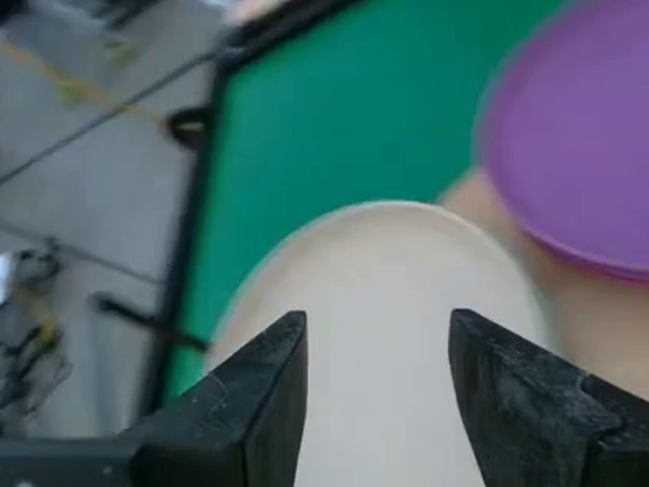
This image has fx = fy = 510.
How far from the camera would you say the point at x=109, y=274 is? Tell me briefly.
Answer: 2.38 metres.
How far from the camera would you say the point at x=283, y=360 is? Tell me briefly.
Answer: 0.08 metres.
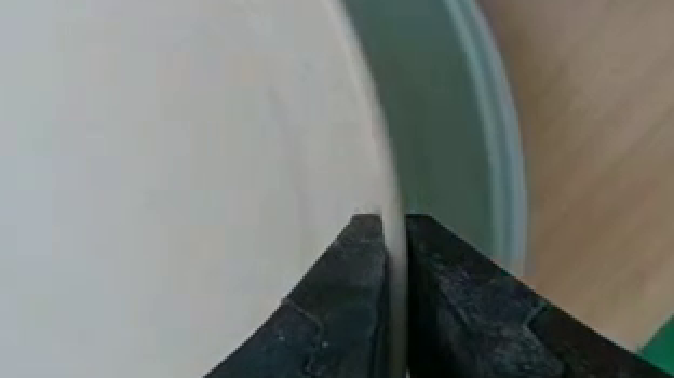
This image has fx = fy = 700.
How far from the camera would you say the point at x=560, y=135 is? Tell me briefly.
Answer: 0.16 metres.
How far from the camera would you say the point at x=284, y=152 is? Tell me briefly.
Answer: 0.13 metres.
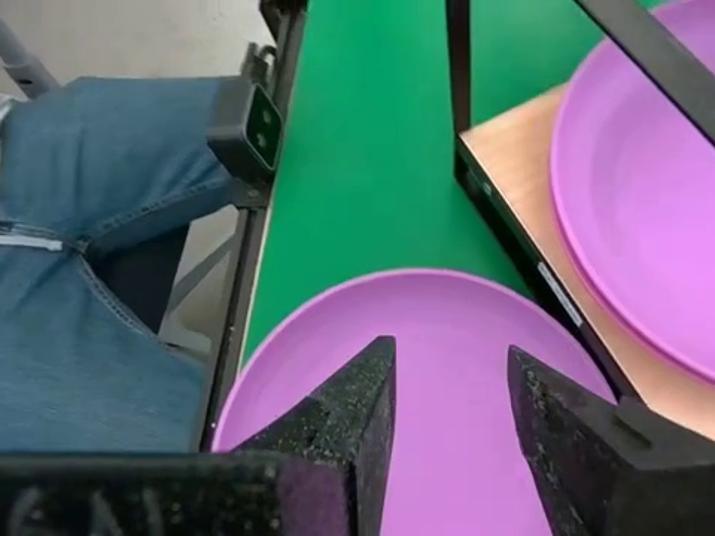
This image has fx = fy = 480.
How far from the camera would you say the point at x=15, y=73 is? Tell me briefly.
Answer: 0.73 metres.
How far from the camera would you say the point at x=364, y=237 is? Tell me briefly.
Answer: 0.29 metres.
